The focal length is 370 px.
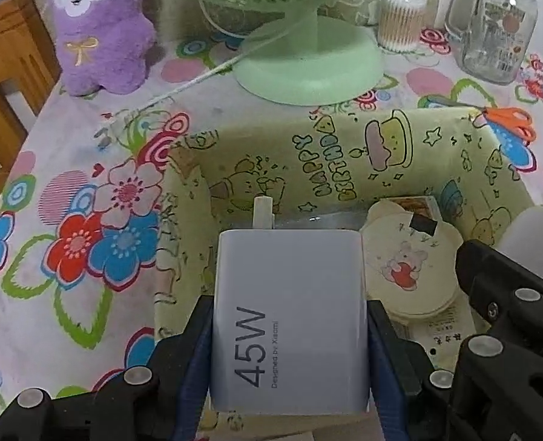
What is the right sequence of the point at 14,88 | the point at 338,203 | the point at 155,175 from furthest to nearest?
the point at 14,88
the point at 155,175
the point at 338,203

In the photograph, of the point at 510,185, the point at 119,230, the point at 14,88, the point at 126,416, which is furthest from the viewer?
the point at 14,88

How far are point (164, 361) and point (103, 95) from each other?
420 mm

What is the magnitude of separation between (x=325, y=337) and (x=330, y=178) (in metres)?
0.155

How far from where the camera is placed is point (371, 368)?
0.312 feet

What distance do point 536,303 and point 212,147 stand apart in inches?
7.12

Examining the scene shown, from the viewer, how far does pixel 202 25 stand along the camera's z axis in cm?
44.9

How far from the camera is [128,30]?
354mm

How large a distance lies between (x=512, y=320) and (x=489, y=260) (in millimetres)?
32

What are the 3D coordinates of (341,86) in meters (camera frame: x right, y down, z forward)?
(0.070, -0.136, 0.357)

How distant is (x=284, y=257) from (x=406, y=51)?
1.326ft

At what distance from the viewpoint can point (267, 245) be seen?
11.2 cm

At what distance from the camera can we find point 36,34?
39.0 cm

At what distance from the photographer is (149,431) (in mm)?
63

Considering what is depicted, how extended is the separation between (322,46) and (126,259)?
0.981 ft

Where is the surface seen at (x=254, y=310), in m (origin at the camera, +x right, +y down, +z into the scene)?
(-0.005, 0.025, 0.103)

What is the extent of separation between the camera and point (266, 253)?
0.363 feet

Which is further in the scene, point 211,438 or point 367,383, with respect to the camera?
point 211,438

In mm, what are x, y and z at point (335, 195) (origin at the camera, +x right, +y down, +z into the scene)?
(43, -17, 252)

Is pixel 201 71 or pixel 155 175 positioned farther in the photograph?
pixel 201 71

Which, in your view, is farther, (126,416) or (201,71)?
(201,71)

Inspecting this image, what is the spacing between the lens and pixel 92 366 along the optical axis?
9.20 inches

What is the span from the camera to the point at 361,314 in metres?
0.101
